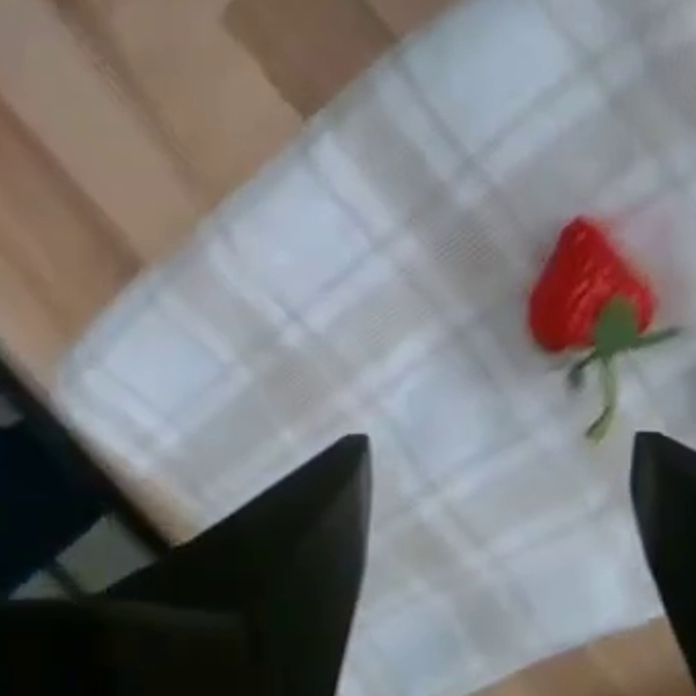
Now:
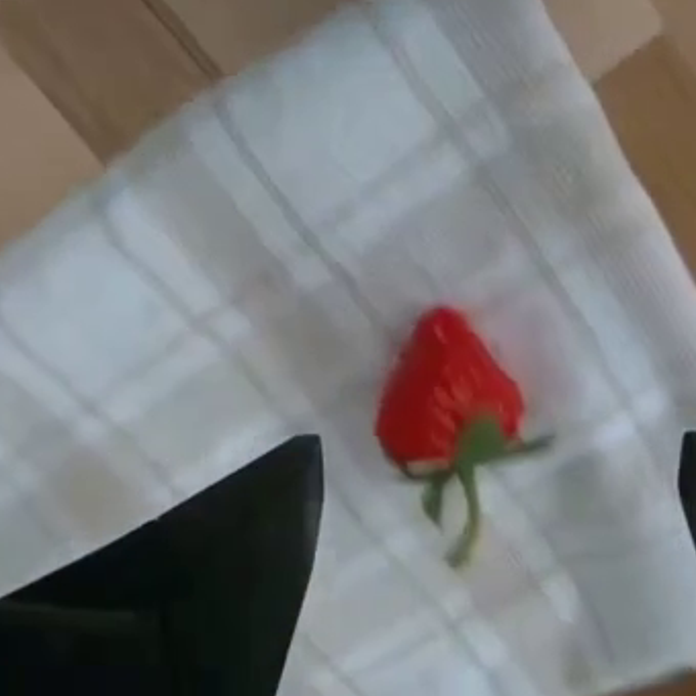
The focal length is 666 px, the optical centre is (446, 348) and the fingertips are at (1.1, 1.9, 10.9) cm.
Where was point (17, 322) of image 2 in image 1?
[244, 248]
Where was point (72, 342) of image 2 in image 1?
[283, 263]
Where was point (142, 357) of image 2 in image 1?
[335, 273]
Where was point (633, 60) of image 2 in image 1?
out of view
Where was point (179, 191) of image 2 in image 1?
[366, 131]
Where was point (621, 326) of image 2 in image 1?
out of view
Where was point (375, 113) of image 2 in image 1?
[525, 53]
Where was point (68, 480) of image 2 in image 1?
[278, 378]
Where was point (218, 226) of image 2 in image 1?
[396, 158]
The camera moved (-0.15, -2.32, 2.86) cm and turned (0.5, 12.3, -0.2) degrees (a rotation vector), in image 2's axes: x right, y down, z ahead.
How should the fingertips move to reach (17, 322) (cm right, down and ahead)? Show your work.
Match in image 1: (244, 248)
Lens distortion: small
Without the rotation = (244, 248) rotated by (-0.5, -12.3, 0.2) degrees = (75, 244)
Shift in y = 244 − 322 = -78 px
Pixels from centre = 244 − 348 = -104 px
Depth = (focal length × move down − pixels from centre × move ahead) / shift = (666 × (-2.32) − (-104) × 2.86) / (-78) = (-1545.12 − (-297.44)) / (-78) = -1247.68 / (-78) = 16.0 cm
Right of the camera = (x − centre x) × depth / focal length = (17 − 446) × 16.0 / 666 = -10.3 cm
Down from the camera = (y − centre y) × depth / focal length = (322 − 348) × 16.0 / 666 = -0.6 cm
From the fingertips = (right, down, depth) − fingertips = (-10.3, -0.6, 16.0) − (1.1, 1.9, 10.9) = (-11.4, -2.5, 5.1) cm
Between the fingers? no
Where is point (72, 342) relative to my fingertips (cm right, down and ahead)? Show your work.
Match in image 1: (283, 263)
Lens distortion: small
Without the rotation = (283, 263) rotated by (-0.5, -12.3, 0.2) degrees = (121, 261)
Shift in y = 261 − 342 = -81 px
Pixels from centre = 261 − 348 = -87 px
Depth = (focal length × move down − pixels from centre × move ahead) / shift = (666 × (-2.32) − (-87) × 2.86) / (-81) = (-1545.12 − (-248.82)) / (-81) = -1296.3 / (-81) = 16.0 cm
Right of the camera = (x − centre x) × depth / focal length = (72 − 446) × 16.0 / 666 = -9.0 cm
Down from the camera = (y − centre y) × depth / focal length = (342 − 348) × 16.0 / 666 = -0.1 cm
From the fingertips = (right, down, depth) − fingertips = (-9.0, -0.1, 16.0) − (1.1, 1.9, 10.9) = (-10.1, -2.0, 5.1) cm
Between the fingers? no
